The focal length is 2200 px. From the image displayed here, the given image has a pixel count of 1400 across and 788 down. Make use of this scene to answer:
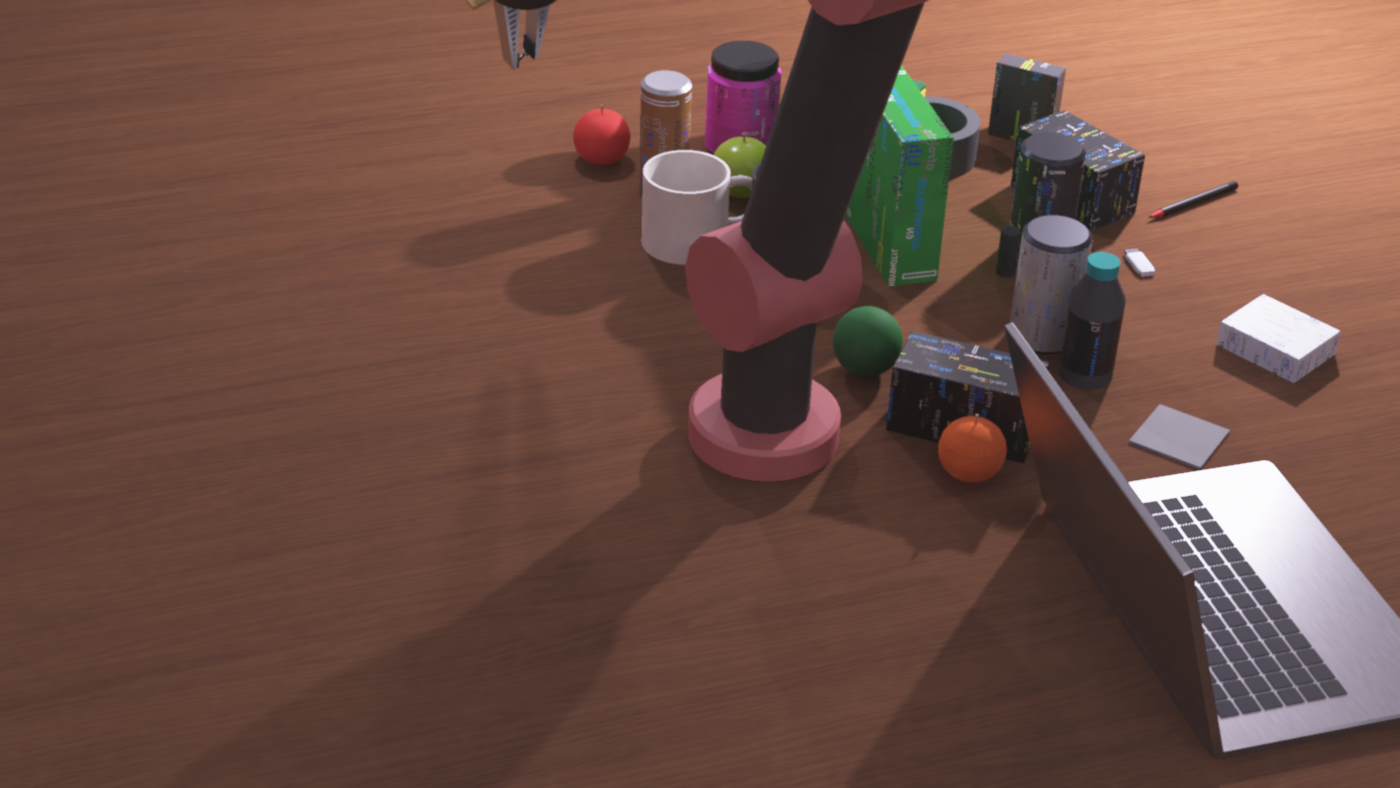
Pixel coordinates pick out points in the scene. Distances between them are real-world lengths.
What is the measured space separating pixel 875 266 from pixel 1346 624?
65.5 centimetres

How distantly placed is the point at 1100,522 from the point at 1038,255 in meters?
0.402

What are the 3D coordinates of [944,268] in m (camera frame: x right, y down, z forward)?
(0.251, -0.129, 2.259)

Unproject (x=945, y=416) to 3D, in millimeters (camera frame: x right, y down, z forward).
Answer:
(223, 20, 1993)

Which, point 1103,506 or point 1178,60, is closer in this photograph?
point 1103,506

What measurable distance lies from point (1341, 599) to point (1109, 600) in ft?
0.636

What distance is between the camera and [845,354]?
206.3 cm

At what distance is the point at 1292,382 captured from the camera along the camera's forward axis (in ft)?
6.925

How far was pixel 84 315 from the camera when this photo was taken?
2.134 m

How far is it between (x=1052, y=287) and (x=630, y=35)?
0.792 meters

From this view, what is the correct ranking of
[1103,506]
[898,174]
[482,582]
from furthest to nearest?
1. [898,174]
2. [482,582]
3. [1103,506]

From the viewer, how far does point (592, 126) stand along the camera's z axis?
2.373m

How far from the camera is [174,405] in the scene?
2018 millimetres

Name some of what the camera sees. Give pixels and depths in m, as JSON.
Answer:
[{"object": "box", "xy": [955, 391], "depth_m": 1.974}, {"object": "plug", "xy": [1139, 262], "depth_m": 2.268}]

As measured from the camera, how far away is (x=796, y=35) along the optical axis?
2687 millimetres

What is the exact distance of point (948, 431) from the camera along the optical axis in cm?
194.9

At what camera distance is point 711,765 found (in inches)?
65.59

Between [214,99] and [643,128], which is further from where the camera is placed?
[214,99]
